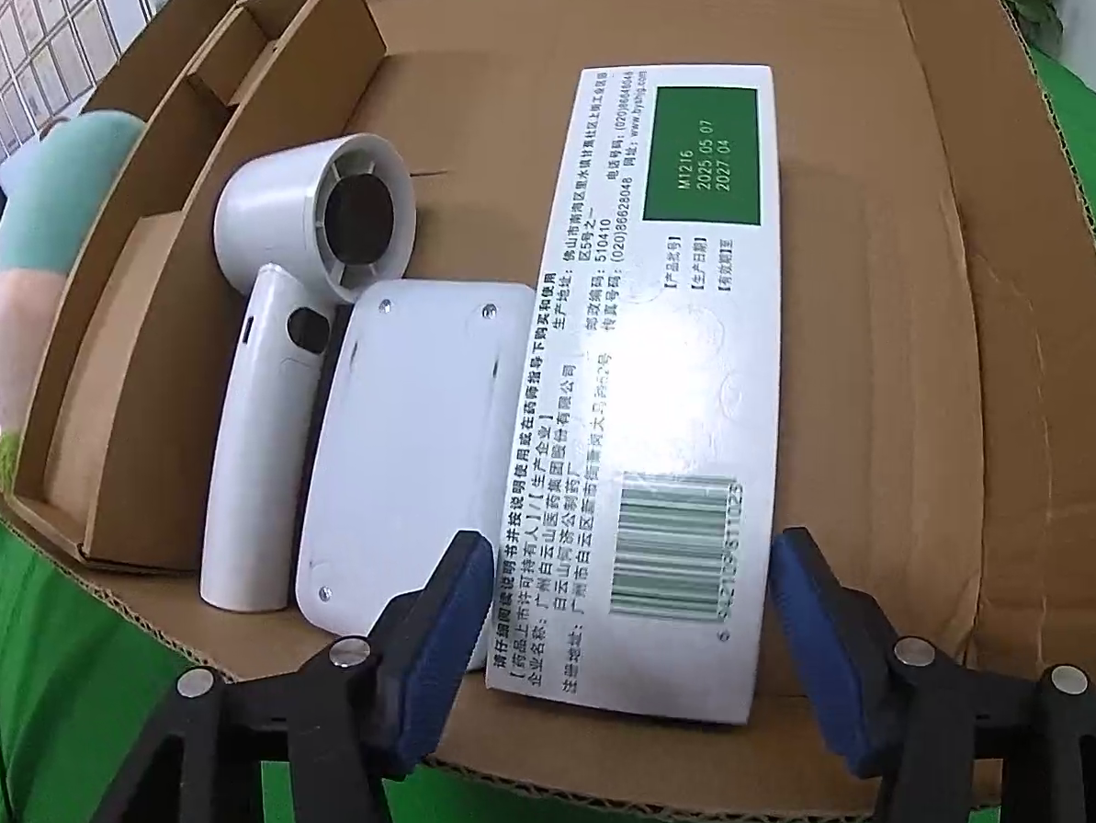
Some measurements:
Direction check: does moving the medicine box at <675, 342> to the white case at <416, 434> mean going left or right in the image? left
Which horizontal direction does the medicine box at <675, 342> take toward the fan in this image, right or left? left
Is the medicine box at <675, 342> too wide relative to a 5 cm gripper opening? yes
